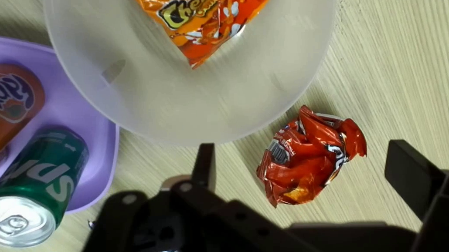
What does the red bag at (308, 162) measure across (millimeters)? Approximately 76 mm
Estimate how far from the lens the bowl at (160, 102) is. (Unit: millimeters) Approximately 286 mm
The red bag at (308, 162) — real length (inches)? Approximately 4.6 in
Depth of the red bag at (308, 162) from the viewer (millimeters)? Approximately 337 mm
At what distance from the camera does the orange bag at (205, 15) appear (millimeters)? Approximately 255 mm
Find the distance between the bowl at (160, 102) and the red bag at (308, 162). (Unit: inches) Approximately 6.4 in
